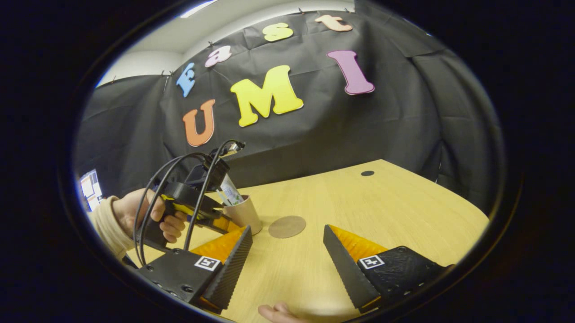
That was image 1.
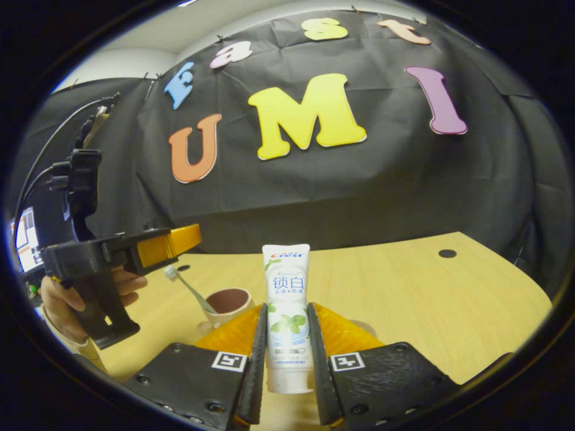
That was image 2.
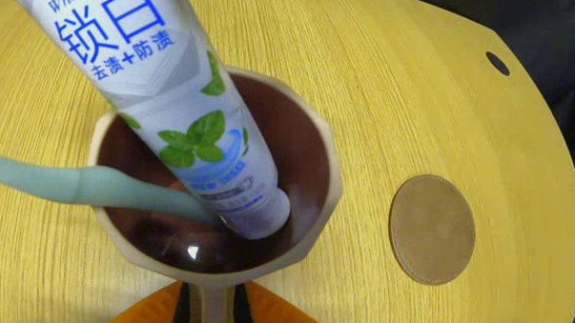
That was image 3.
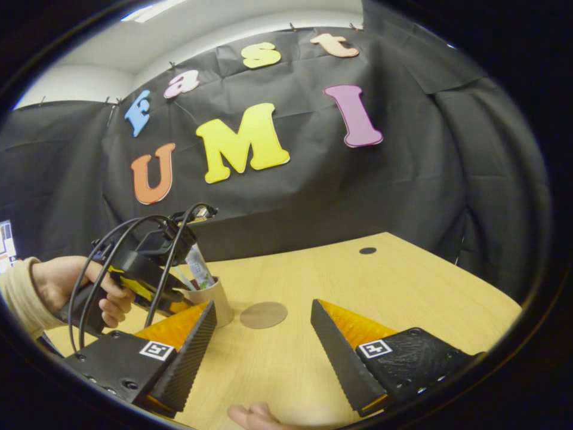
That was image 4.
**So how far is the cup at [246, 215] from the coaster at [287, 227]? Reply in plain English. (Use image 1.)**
roughly 4.1 inches

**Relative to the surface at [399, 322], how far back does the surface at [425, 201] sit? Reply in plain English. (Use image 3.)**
My estimate is 1.8 inches.

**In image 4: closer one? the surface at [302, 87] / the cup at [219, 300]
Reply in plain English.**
The cup at [219, 300] is in front.

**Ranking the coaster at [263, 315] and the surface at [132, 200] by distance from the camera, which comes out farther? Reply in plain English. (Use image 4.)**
The surface at [132, 200].

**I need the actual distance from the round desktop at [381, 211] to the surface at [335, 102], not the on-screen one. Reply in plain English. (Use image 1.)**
Roughly 20.5 inches.

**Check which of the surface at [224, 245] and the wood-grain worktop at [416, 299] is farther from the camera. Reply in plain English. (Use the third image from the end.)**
Probably the surface at [224, 245].

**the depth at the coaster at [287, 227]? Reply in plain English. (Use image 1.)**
It's about 12.5 inches away.

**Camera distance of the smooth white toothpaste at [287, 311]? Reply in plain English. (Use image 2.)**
4.5 inches, roughly.

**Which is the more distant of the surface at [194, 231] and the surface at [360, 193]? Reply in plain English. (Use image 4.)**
The surface at [194, 231], by depth.

